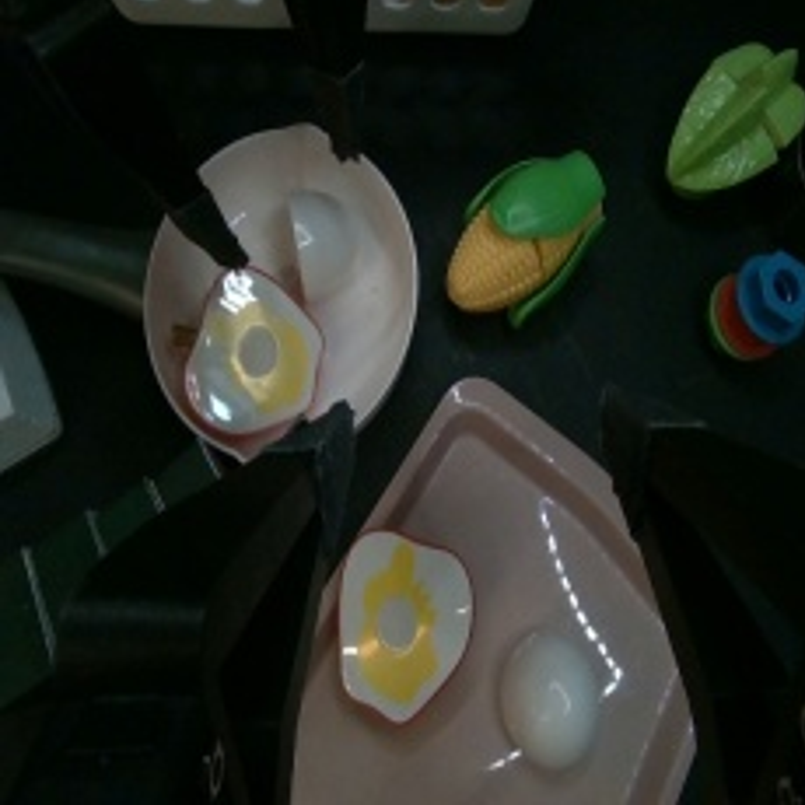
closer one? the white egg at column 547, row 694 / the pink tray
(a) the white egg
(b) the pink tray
(a)
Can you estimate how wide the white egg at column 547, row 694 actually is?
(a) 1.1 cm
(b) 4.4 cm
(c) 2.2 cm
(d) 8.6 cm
(b)
